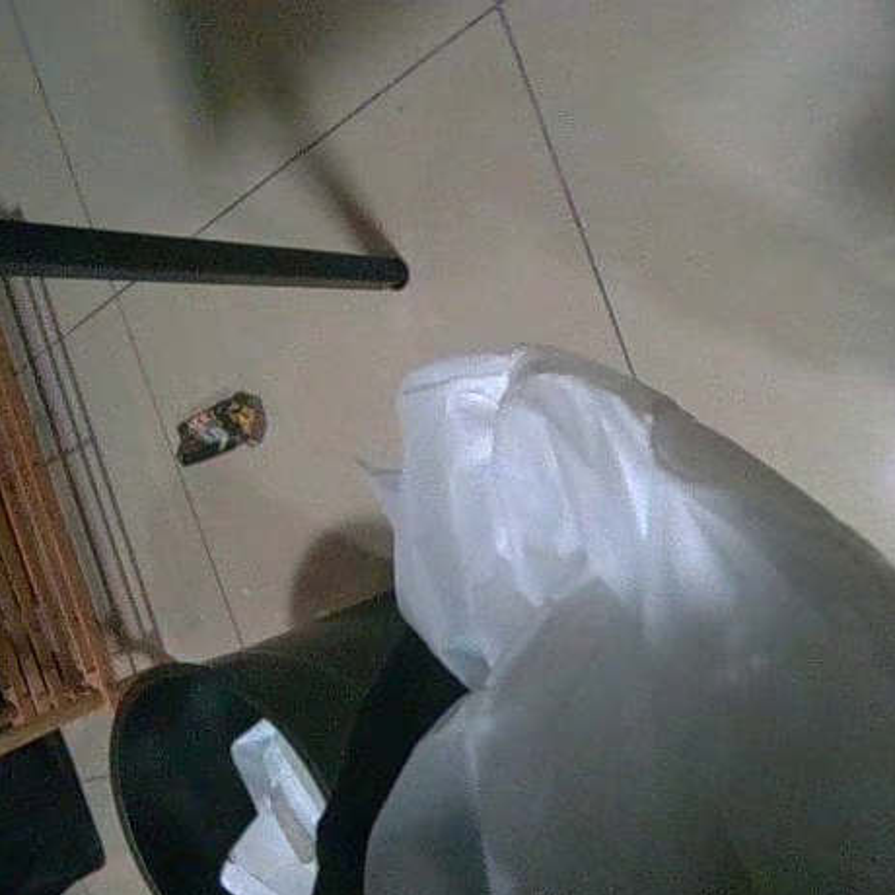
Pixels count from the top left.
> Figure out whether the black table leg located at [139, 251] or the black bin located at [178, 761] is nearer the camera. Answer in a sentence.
Between the black bin located at [178, 761] and the black table leg located at [139, 251], the one closer to the camera is the black table leg.
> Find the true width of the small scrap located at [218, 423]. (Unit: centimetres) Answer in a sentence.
The small scrap located at [218, 423] is approximately 5.1cm in width.
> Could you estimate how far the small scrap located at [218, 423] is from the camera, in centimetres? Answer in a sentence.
The small scrap located at [218, 423] appears at a camera distance of 83.2cm.
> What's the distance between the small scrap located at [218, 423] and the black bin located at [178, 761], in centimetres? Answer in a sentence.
The real-world distance between the small scrap located at [218, 423] and the black bin located at [178, 761] is approximately 33.5cm.
